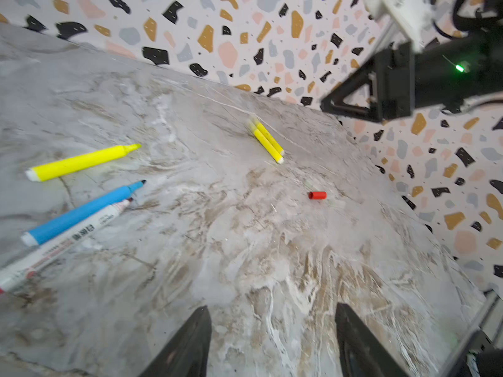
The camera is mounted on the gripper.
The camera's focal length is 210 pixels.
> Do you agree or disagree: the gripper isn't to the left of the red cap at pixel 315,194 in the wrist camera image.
disagree
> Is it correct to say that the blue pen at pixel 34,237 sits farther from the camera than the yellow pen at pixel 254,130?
no
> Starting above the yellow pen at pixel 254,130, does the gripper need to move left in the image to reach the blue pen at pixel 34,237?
yes
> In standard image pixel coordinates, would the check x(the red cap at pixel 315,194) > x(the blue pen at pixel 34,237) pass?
yes
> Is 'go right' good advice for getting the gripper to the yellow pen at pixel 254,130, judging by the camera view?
no
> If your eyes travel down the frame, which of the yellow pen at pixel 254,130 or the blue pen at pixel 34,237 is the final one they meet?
the blue pen
